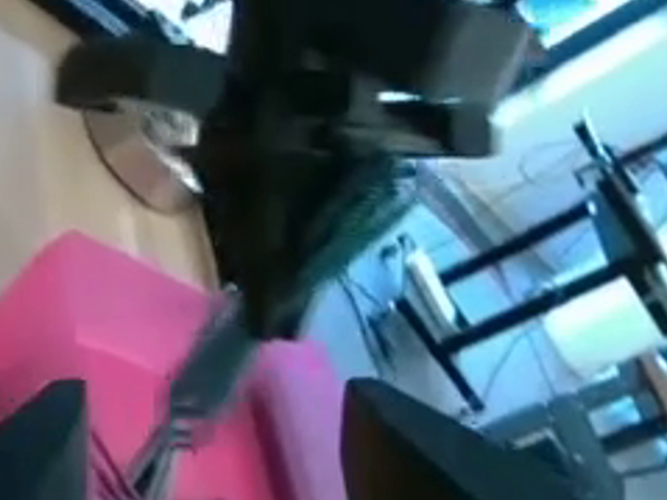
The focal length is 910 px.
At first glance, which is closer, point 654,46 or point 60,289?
point 60,289

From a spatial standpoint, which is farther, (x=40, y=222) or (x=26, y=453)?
(x=40, y=222)

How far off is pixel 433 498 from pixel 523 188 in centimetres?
412.0

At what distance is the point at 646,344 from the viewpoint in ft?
12.077

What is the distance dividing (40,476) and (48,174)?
489 mm

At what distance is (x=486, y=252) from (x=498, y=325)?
0.533m

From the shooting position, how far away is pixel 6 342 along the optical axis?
1.303ft

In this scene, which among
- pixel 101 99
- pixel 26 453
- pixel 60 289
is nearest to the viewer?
pixel 26 453

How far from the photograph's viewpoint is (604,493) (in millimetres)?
2870

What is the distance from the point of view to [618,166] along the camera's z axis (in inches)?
130.87

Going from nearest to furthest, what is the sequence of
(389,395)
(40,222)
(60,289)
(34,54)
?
(389,395) < (60,289) < (40,222) < (34,54)

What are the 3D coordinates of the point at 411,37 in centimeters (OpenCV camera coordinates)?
(2.3, -6.7, 29.7)

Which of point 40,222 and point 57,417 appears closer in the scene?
point 57,417

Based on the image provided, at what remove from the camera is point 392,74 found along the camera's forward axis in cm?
30.1

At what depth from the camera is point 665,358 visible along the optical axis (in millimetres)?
3243

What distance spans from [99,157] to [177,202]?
6.8cm

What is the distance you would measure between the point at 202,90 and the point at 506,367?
3535mm

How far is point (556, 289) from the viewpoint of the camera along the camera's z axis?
3.438m

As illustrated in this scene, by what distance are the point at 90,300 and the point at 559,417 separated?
2.775 metres

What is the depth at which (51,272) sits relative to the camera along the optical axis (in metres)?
0.392

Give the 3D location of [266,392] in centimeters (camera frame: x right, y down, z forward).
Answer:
(-4.6, 9.5, 60.7)

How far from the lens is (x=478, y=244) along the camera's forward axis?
4027 mm

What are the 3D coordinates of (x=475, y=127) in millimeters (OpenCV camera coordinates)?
(54, -49, 379)
